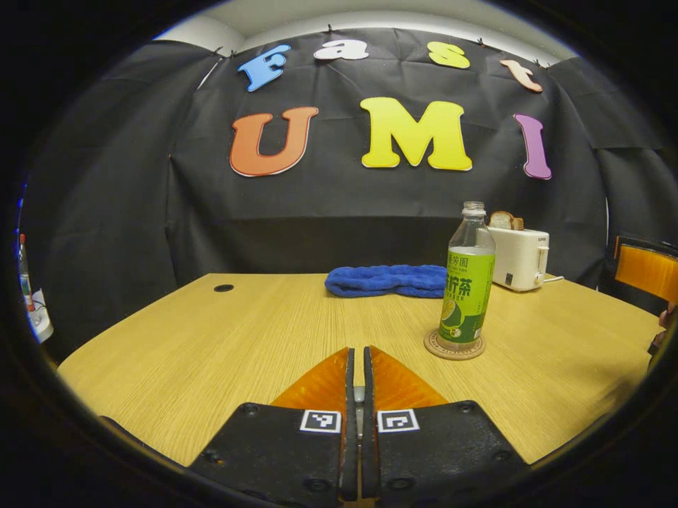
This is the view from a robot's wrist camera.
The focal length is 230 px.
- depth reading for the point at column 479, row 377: 7.0 in
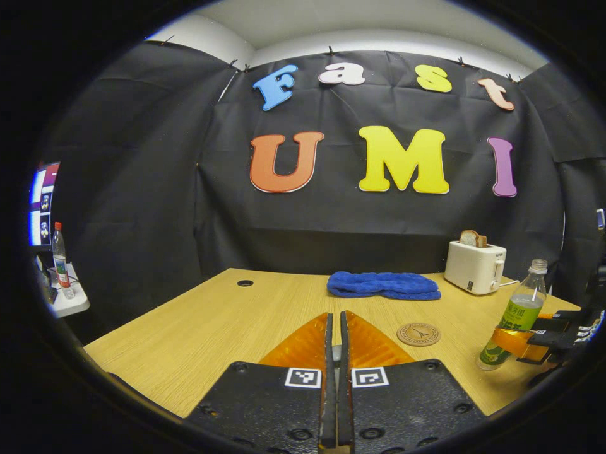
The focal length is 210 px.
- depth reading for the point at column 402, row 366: 2.3 in
